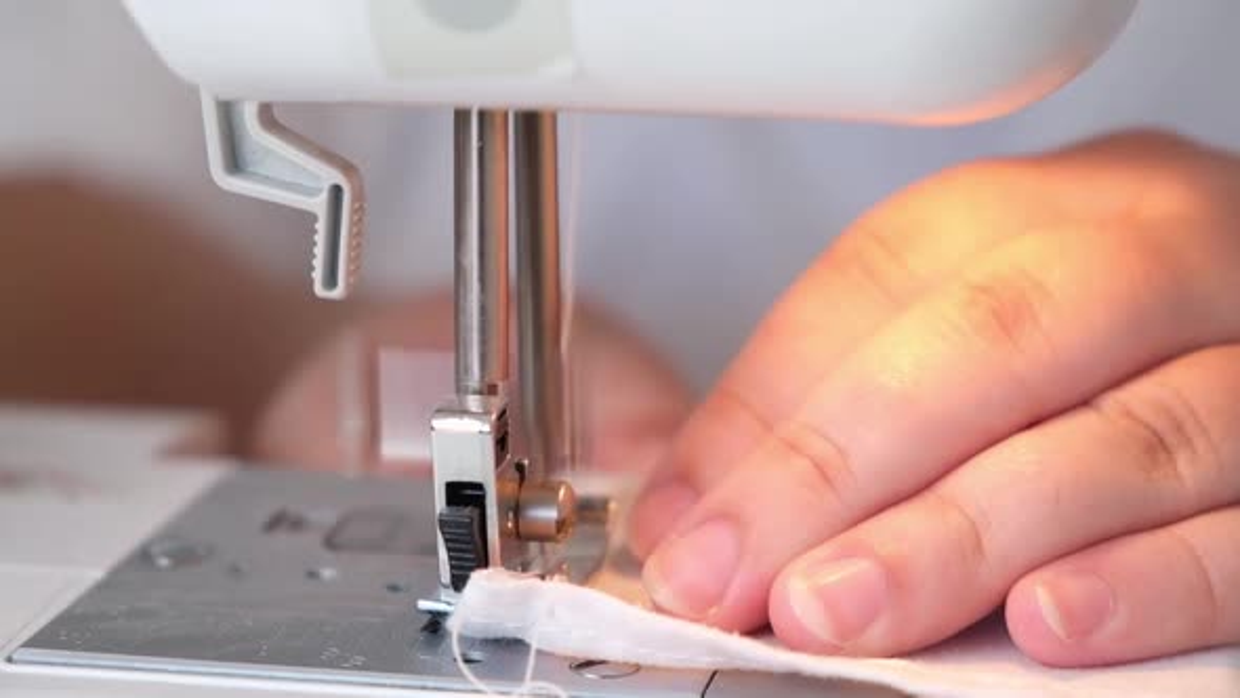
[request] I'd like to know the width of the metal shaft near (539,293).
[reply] Approximately 0.6 centimeters.
